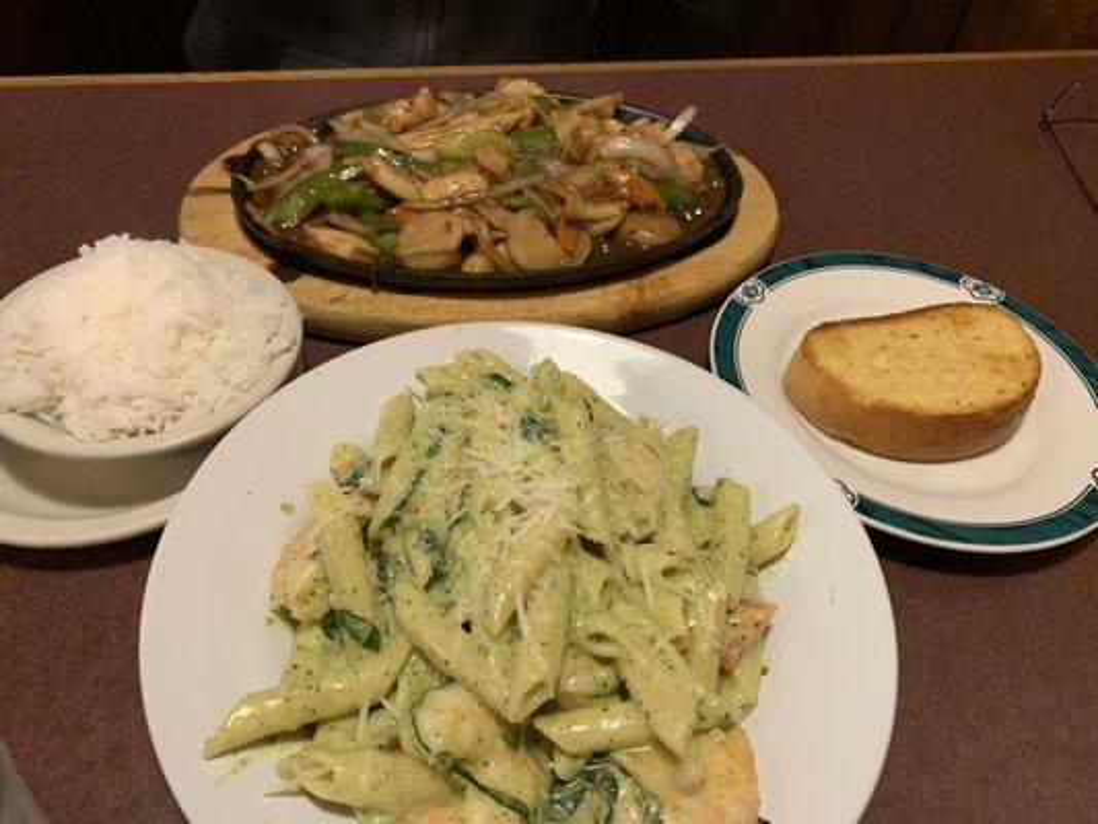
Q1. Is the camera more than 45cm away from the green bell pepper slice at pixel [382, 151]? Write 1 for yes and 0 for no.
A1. 1

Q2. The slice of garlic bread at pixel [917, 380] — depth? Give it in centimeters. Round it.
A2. 54cm

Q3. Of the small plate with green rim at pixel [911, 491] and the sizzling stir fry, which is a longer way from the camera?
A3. the sizzling stir fry

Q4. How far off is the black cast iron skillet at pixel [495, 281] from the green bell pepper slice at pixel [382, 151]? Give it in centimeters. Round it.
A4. 12cm

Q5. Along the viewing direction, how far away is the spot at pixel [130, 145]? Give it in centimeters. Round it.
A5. 70cm

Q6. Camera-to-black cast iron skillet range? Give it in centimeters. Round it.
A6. 58cm

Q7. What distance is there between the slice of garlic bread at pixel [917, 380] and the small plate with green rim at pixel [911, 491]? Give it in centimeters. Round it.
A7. 6cm

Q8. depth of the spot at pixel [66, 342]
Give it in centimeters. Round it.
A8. 49cm

